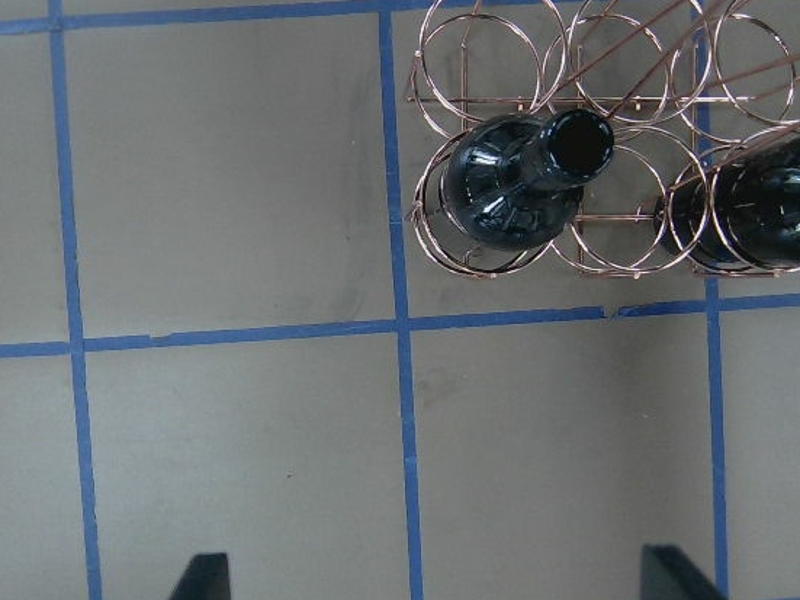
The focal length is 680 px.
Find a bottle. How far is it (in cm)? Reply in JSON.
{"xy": [517, 170], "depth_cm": 31.5}
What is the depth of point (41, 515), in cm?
51.0
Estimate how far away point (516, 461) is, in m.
0.516
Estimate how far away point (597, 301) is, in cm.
51.2
